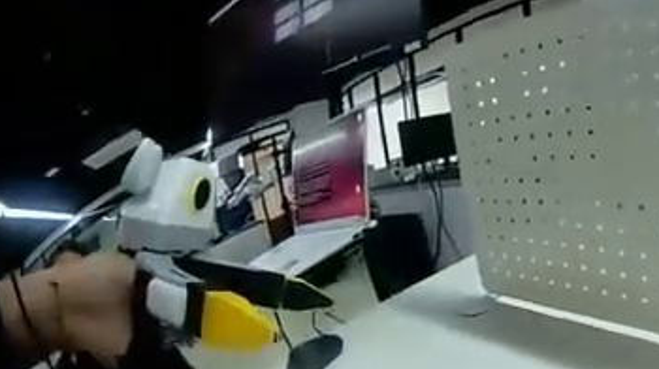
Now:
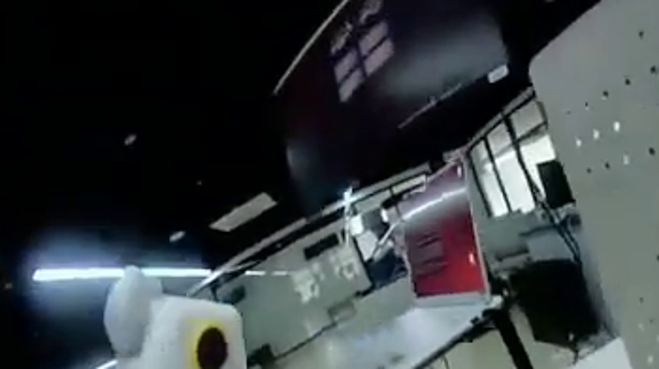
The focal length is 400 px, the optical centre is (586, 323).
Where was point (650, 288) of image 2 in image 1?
[497, 202]
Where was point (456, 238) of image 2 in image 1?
[345, 172]
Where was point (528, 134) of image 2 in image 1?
[390, 92]
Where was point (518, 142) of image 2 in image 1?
[381, 98]
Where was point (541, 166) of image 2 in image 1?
[401, 125]
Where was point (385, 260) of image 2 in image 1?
[239, 207]
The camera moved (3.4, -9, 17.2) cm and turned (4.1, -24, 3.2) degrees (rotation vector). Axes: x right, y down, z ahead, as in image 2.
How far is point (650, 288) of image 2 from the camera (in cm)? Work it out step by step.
Match in image 1: (497, 202)
Lens distortion: too large to triangulate
Estimated depth ~ 32.8 cm
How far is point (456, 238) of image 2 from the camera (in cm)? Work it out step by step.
Match in image 1: (345, 172)
Lens distortion: too large to triangulate
Estimated depth ~ 65.4 cm
